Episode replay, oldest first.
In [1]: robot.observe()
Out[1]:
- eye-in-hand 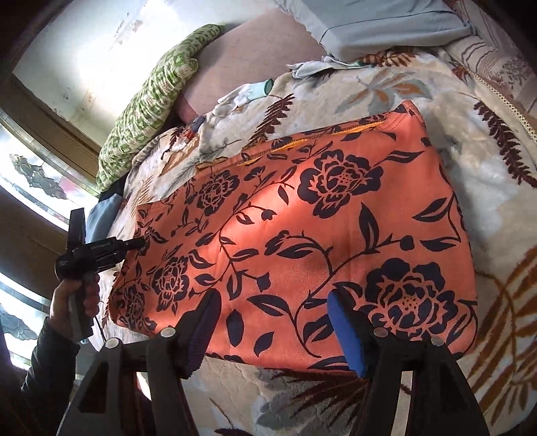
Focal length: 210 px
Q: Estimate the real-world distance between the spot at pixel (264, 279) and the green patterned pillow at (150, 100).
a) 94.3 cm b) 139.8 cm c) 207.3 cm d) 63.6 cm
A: d)
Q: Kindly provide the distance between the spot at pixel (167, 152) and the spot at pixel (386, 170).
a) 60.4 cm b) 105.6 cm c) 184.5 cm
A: a)
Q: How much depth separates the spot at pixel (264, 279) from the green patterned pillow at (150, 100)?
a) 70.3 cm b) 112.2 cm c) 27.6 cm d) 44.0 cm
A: c)
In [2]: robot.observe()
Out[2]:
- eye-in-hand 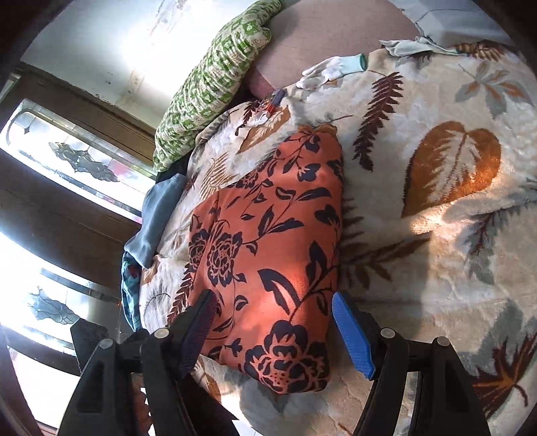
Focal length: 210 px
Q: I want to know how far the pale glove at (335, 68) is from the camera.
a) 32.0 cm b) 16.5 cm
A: a)
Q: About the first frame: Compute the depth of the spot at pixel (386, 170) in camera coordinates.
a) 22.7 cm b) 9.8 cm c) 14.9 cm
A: c)
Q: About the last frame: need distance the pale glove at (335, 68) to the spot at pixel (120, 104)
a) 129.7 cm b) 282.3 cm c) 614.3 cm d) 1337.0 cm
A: a)
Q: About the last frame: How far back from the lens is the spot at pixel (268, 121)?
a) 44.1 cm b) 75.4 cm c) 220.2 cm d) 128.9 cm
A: a)
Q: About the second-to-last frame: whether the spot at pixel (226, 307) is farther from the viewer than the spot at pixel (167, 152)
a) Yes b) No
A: b)
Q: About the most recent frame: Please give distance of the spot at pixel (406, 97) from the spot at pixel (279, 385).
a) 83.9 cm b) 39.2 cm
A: b)
